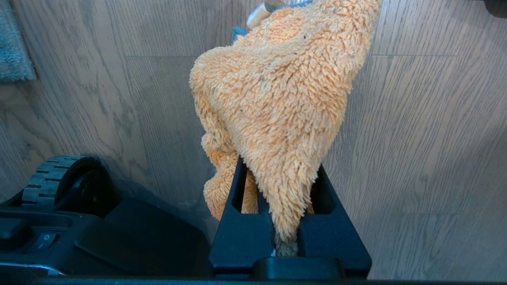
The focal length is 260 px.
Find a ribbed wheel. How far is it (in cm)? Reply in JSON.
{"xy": [58, 171], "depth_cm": 39.8}
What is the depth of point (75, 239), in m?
0.307
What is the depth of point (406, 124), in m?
0.436
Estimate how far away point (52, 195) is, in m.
0.381
